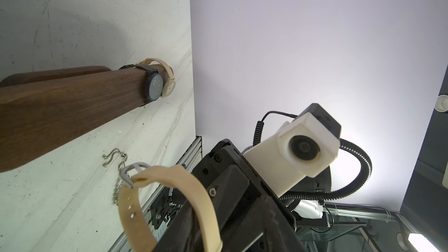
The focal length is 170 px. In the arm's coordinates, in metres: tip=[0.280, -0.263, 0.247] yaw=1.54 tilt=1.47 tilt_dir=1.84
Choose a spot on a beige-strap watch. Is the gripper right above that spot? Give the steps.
Beige-strap watch: at (129, 219)
Going straight down, the gripper lands at: (129, 198)
Error right in the picture ~ -0.003 m
Error up in the picture ~ -0.012 m
Picture right, in the arm's axes = (cos(yaw), sin(yaw)) = (cos(1.54), sin(1.54)) = (0.031, 1.000)
Picture up, in the arm's axes = (-sin(yaw), cos(yaw)) = (-1.000, 0.031)
Move = error right * picture right + error up * picture up = -0.003 * (0.031, 1.000) + (-0.012) * (-1.000, 0.031) = (0.012, -0.003) m
Goal = tip + move = (0.280, -0.263) + (0.012, -0.003) = (0.292, -0.266) m
Length of the move = sqrt(0.012**2 + (-0.003)**2) = 0.012 m
Lined up (within 0.02 m)? 0.012 < 0.02, so yes
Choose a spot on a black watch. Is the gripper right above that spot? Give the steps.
Black watch: at (152, 86)
Going straight down, the gripper lands at: (129, 198)
Error right in the picture ~ 0.149 m
Error up in the picture ~ 0.060 m
Picture right, in the arm's axes = (cos(yaw), sin(yaw)) = (cos(1.54), sin(1.54)) = (0.031, 1.000)
Picture up, in the arm's axes = (-sin(yaw), cos(yaw)) = (-1.000, 0.031)
Move = error right * picture right + error up * picture up = 0.149 * (0.031, 1.000) + 0.060 * (-1.000, 0.031) = (-0.055, 0.151) m
Goal = tip + move = (0.280, -0.263) + (-0.055, 0.151) = (0.225, -0.112) m
Length of the move = sqrt((-0.055)**2 + 0.151**2) = 0.161 m
Lined up (within 0.02 m)? 0.161 >= 0.02, so no
